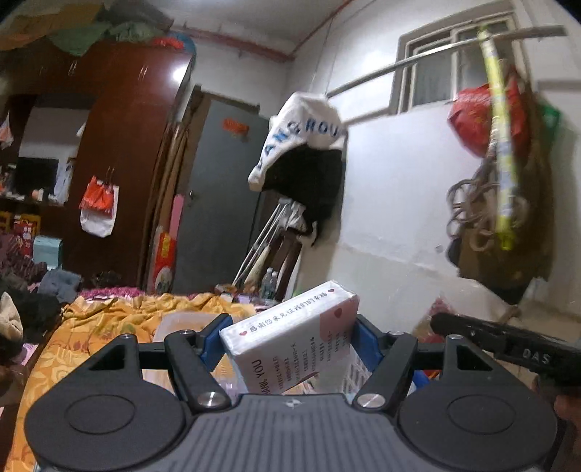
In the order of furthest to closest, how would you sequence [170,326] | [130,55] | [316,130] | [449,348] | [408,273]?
[130,55] → [316,130] → [408,273] → [170,326] → [449,348]

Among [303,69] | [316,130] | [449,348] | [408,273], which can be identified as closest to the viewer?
[449,348]

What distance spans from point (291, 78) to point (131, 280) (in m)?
2.64

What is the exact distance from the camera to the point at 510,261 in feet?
1.40

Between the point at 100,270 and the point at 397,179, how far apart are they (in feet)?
7.62

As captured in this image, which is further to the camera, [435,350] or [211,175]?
[211,175]

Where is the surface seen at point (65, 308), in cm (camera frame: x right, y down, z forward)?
(-96.4, 21.6, 85.1)

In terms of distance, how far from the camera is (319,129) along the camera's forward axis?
1365 millimetres

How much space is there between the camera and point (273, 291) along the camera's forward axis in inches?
66.70

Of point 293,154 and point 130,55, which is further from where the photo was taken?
point 130,55

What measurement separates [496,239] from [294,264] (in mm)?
1390

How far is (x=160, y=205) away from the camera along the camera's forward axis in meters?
2.33

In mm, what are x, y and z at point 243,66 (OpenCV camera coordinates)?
(-530, -2174, 2486)

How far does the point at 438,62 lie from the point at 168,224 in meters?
2.54

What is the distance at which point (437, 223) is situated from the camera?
854mm

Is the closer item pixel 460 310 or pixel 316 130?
pixel 460 310

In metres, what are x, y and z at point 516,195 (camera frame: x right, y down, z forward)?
(0.444, -0.124, 0.383)

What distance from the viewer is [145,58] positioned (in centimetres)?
164.9

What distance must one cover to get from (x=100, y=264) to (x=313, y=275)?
5.977 ft

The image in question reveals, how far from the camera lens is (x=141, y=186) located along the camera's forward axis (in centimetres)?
197.0

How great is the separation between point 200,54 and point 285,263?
2543 mm

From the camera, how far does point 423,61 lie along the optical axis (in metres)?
1.03

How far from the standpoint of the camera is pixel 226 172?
253.9 cm
